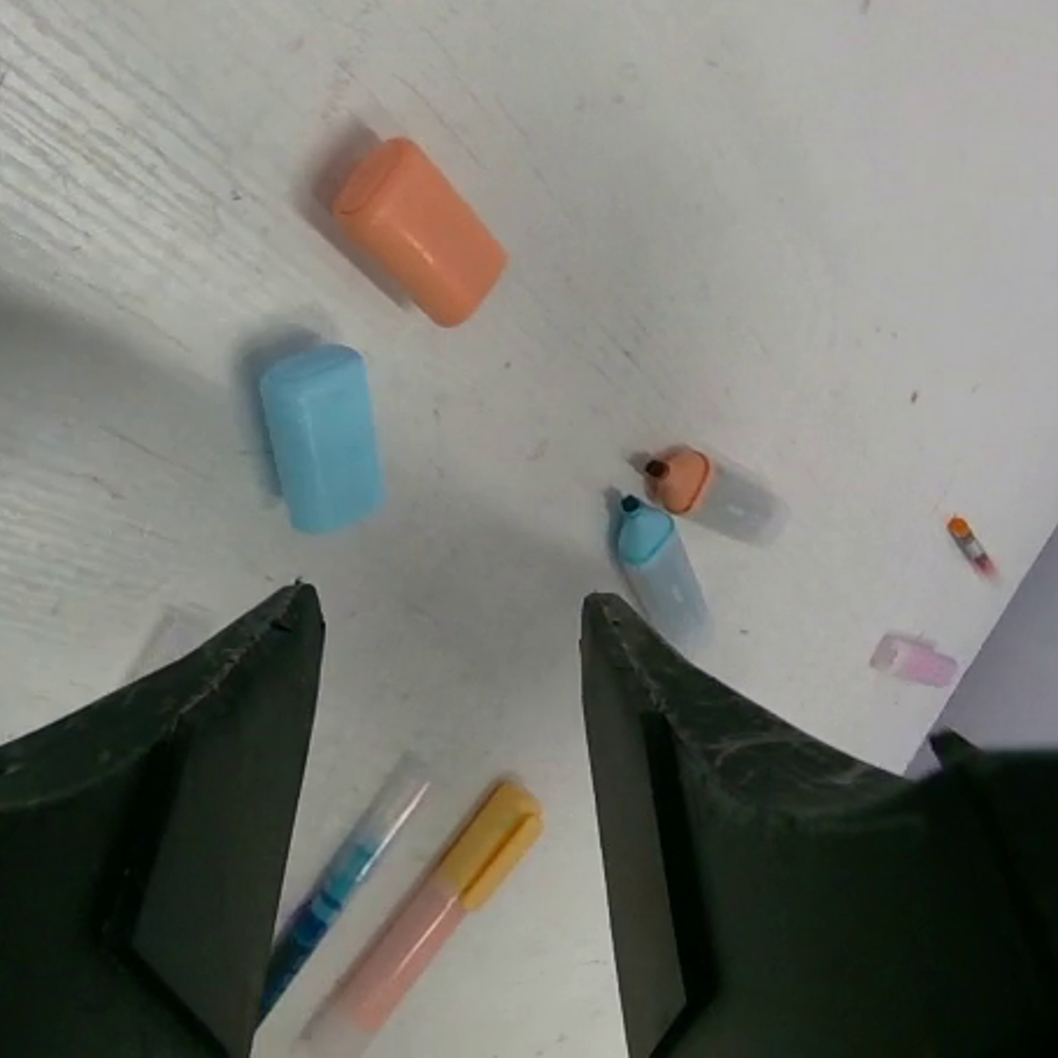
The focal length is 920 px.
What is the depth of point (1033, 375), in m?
0.539
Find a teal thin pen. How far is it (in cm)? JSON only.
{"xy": [401, 791], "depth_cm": 30.0}
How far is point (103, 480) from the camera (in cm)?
18.8
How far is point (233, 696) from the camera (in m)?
0.100
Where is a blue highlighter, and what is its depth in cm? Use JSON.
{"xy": [315, 389], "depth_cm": 19.2}
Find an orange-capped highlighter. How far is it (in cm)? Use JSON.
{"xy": [396, 208], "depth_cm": 18.5}
